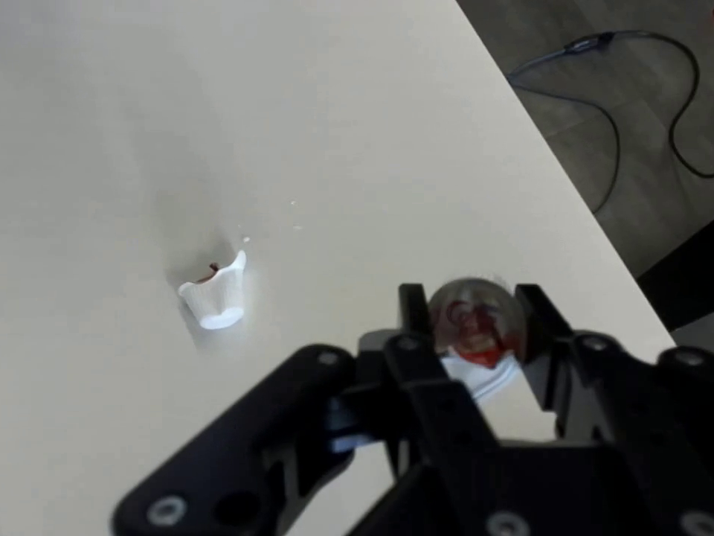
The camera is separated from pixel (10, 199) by 39 centimetres.
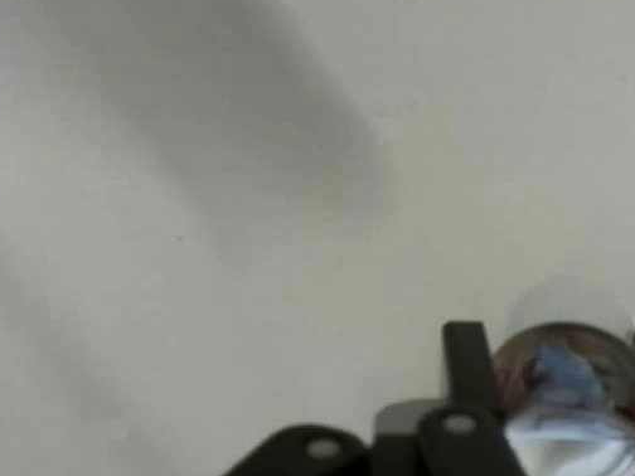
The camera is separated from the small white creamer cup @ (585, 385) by 15 centimetres.
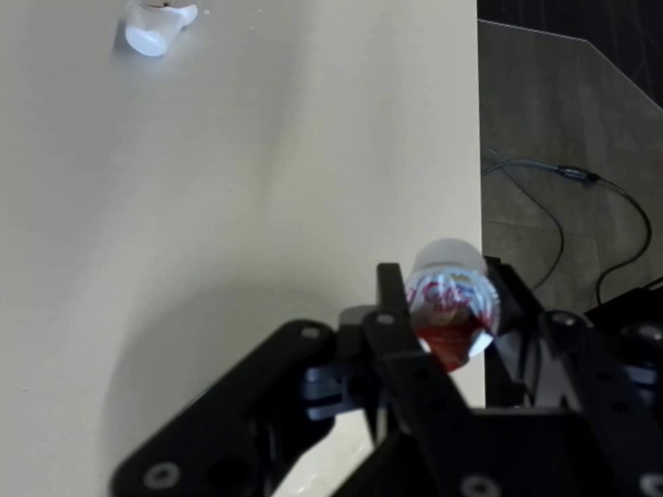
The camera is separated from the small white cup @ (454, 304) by 15 centimetres.
